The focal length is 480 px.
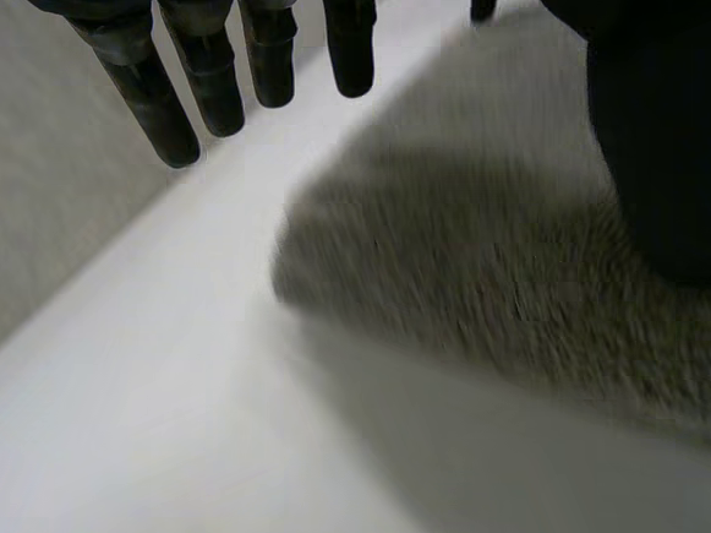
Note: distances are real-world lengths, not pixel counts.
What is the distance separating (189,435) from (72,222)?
1.550 ft

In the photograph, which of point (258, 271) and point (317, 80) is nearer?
point (258, 271)

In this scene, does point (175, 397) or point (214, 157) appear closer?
point (175, 397)

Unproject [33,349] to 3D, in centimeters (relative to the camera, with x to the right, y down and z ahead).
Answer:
(-32.4, 8.4, 48.4)

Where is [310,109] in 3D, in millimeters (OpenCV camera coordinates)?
(-47, -164, 502)

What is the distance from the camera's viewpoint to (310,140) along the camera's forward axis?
43.2 cm

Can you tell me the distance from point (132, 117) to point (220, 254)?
349 mm

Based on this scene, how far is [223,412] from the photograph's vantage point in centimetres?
23.0

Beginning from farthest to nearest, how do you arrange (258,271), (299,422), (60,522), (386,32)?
(386,32) > (258,271) > (60,522) > (299,422)

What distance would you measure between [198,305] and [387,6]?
0.53 metres

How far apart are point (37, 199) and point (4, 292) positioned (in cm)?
11.8

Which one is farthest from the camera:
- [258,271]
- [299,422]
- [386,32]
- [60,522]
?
[386,32]

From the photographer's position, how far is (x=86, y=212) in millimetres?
601

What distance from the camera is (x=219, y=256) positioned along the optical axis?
0.36 metres

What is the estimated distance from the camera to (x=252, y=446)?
0.670 ft

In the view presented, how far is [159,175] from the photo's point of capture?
0.64 m

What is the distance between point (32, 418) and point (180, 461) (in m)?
0.21

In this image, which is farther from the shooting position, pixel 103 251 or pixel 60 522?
pixel 103 251

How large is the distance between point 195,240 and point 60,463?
0.20m

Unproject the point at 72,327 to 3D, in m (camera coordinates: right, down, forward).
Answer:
(-0.268, 0.058, 0.457)

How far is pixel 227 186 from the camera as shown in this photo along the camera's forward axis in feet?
1.58

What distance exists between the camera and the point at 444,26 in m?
0.44

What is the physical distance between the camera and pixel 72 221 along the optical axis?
59.5 centimetres
